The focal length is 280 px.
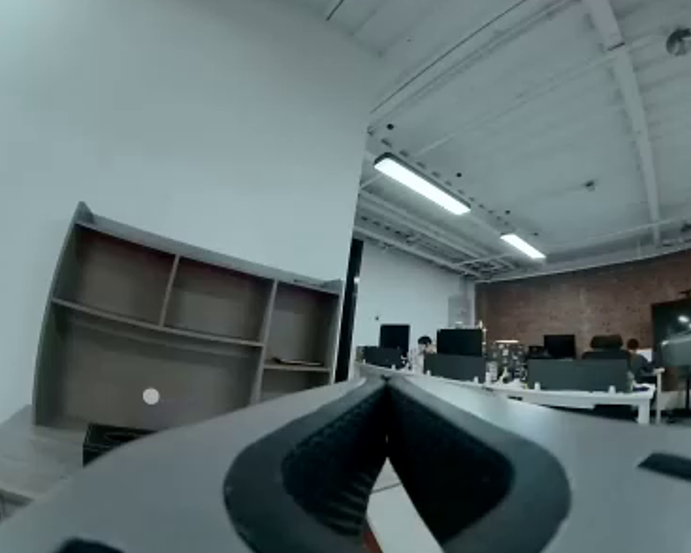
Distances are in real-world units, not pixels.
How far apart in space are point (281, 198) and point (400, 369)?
3.098 meters

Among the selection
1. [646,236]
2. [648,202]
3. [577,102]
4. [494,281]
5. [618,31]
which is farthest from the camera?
[494,281]

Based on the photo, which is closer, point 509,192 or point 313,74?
point 313,74

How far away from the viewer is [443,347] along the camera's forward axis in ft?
10.316

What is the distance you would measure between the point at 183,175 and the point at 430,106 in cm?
198.2

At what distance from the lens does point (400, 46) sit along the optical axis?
151.7 centimetres

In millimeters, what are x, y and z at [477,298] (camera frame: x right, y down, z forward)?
(2873, 536, 5855)

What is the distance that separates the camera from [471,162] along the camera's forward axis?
261.0cm

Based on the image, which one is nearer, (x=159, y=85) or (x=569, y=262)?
(x=159, y=85)

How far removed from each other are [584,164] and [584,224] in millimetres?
1711

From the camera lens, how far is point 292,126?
3.884 ft

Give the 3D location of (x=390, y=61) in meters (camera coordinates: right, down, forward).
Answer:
(0.289, -1.534, 1.653)

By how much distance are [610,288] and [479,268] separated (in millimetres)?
2549

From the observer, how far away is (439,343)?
319.9 cm

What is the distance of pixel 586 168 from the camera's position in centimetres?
223.2

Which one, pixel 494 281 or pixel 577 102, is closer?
pixel 577 102

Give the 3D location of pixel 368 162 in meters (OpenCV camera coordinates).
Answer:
(0.227, -1.222, 2.875)

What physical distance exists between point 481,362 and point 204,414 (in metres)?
2.547

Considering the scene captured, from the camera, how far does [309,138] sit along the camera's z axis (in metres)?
1.231

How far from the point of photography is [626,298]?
3505 mm

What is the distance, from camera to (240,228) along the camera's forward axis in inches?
40.42

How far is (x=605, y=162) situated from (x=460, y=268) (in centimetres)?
360.5

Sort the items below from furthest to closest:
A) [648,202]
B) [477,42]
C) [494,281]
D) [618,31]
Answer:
[494,281]
[648,202]
[477,42]
[618,31]
